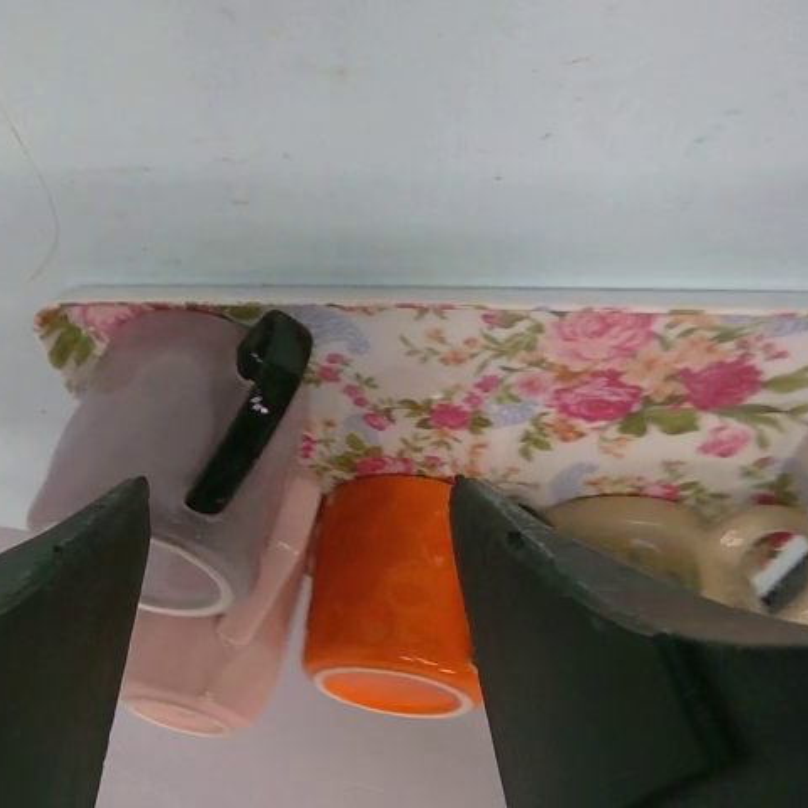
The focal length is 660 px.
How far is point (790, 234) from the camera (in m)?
0.179
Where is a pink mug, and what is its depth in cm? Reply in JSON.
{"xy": [160, 455], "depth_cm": 20.6}
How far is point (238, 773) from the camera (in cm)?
40.4
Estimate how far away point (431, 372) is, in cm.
24.7
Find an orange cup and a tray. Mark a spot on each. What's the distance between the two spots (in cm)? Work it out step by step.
Orange cup: at (391, 590), depth ~ 27.4 cm
Tray: at (573, 379), depth ~ 23.6 cm
Offset across the image ~ 10.5 cm
Depth offset = 27.4 - 23.6 = 3.8 cm
Total distance = sqrt(offset across the image**2 + depth offset**2) = sqrt(10.5**2 + 3.8**2) = 11.2 cm
